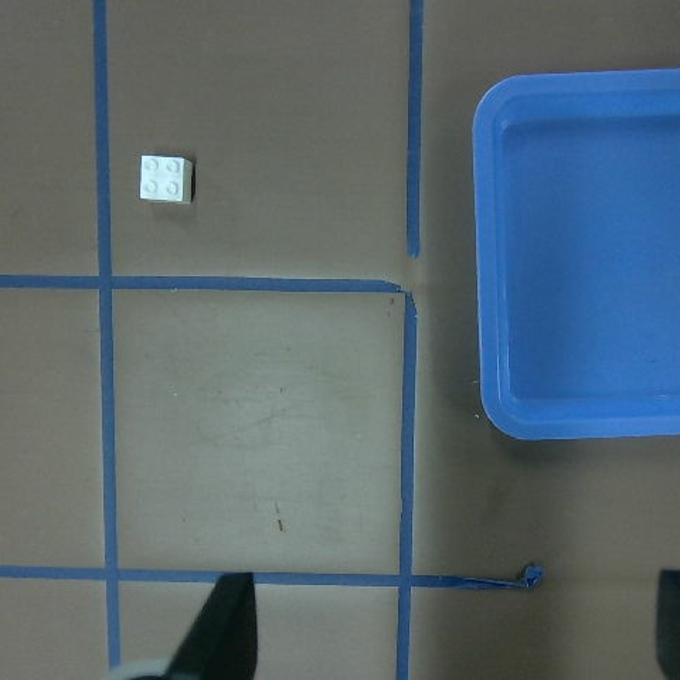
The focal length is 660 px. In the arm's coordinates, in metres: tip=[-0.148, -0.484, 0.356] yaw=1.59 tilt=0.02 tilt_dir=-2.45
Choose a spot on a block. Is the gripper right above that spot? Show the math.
Block: pixel (165, 173)
Where the gripper would land: (430, 373)
Error right in the picture ≈ -0.199 m
Error up in the picture ≈ 0.156 m
Picture right, in the arm's axes = (cos(yaw), sin(yaw)) = (cos(1.59), sin(1.59)) = (-0.019, 1.000)
Picture up, in the arm's axes = (-sin(yaw), cos(yaw)) = (-1.000, -0.019)
Move = error right · picture right + error up · picture up = -0.199 · (-0.019, 1.000) + 0.156 · (-1.000, -0.019) = (-0.152, -0.202) m
New position = tip + move = (-0.148, -0.484) + (-0.152, -0.202) = (-0.300, -0.686) m
Distance to move = √((-0.152)² + (-0.202)²) = 0.253 m
Lined up (within 0.02 m)? 0.253 ≥ 0.02, so no
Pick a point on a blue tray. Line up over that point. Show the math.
Blue tray: pixel (667, 248)
Where the gripper would land: (430, 373)
Error right in the picture ≈ 0.185 m
Error up in the picture ≈ 0.096 m
Picture right, in the arm's axes = (cos(yaw), sin(yaw)) = (cos(1.59), sin(1.59)) = (-0.019, 1.000)
Picture up, in the arm's axes = (-sin(yaw), cos(yaw)) = (-1.000, -0.019)
Move = error right · picture right + error up · picture up = 0.185 · (-0.019, 1.000) + 0.096 · (-1.000, -0.019) = (-0.100, 0.183) m
New position = tip + move = (-0.148, -0.484) + (-0.100, 0.183) = (-0.248, -0.301) m
Distance to move = √((-0.100)² + 0.183²) = 0.209 m
Already lined up (within 0.02 m)? 0.209 ≥ 0.02, so no
